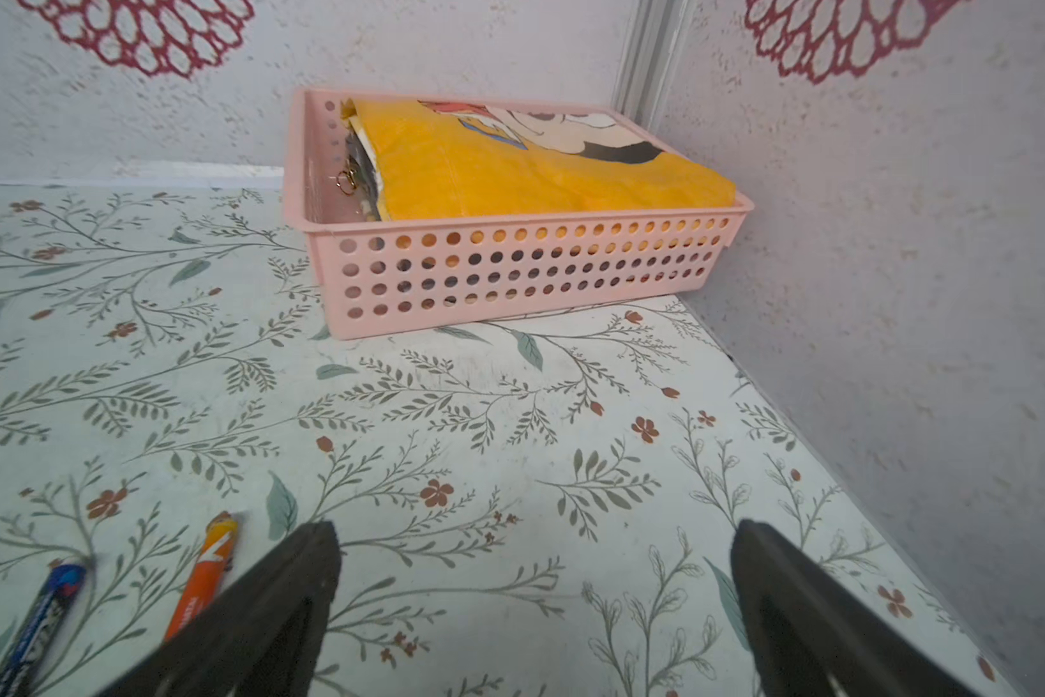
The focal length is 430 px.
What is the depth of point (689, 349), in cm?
32.7
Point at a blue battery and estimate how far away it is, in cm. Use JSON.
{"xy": [40, 620], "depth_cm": 14.6}
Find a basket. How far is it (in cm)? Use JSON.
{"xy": [523, 268], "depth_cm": 29.3}
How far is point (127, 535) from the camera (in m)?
0.18
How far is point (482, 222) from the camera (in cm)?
25.6
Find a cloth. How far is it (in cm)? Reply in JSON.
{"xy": [523, 170], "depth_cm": 29.3}
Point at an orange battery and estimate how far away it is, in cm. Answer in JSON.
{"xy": [205, 578], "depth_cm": 16.4}
